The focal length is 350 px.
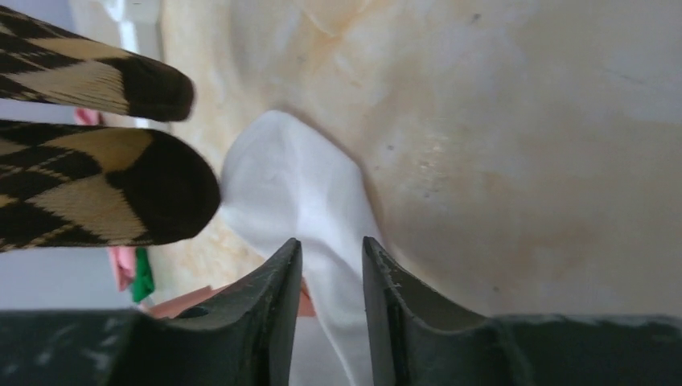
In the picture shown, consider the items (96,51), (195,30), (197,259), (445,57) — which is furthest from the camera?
(197,259)

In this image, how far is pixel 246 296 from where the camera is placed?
0.083 m

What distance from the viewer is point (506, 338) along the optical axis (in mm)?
32

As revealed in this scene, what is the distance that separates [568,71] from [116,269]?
23.76 inches

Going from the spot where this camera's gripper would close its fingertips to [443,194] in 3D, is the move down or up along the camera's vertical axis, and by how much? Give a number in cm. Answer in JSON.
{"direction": "up", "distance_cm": 2.1}

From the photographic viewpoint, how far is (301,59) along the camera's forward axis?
169mm

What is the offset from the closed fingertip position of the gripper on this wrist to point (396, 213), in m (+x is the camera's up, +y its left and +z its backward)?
(0.013, -0.028, 0.000)

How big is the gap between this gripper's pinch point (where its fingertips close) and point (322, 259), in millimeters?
29

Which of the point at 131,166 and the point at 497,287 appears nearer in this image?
the point at 497,287

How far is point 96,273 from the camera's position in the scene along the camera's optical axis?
2.375 ft

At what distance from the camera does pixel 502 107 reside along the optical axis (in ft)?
0.353

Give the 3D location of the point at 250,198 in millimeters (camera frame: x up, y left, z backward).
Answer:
(-2, 51, -196)

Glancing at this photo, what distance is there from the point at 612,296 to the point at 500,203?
0.130 feet

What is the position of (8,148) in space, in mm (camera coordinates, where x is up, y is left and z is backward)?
(18, 128, -132)

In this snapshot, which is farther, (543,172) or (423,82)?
(423,82)

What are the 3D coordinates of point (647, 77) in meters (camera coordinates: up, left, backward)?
(0.028, -0.073, -0.082)

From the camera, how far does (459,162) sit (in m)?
0.122

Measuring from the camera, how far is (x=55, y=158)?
0.135 m

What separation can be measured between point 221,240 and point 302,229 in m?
0.147

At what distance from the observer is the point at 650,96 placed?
83mm

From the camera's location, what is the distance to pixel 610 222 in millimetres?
94

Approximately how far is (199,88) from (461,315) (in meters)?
0.254

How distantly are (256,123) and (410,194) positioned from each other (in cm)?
9.9

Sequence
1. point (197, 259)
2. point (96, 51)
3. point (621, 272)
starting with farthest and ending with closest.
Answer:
point (197, 259), point (96, 51), point (621, 272)

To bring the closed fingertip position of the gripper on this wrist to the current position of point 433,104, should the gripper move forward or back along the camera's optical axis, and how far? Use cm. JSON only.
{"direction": "back", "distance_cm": 2.5}

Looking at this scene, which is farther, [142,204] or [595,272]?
[142,204]

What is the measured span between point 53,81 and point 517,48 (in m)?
0.160
